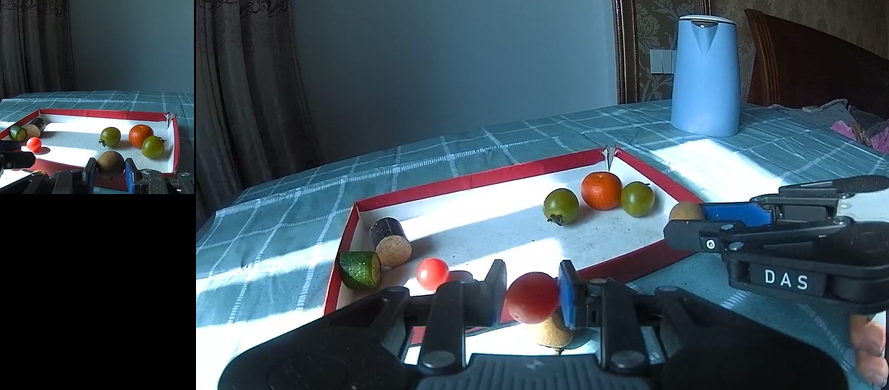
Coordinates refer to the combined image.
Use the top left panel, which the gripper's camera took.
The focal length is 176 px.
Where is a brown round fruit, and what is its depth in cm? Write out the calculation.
Location: (110, 163)
Edges: (105, 151), (114, 175)
Size in the image = √((114 - 105)² + (175 - 151)²) = 26 px
True size ≈ 2.1 cm
Depth = focal length · true size / size in the image = 176 · 2.1 / 26 = 14.2 cm
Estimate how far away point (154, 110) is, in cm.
46.6
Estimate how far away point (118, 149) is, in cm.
30.1
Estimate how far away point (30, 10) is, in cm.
91.1
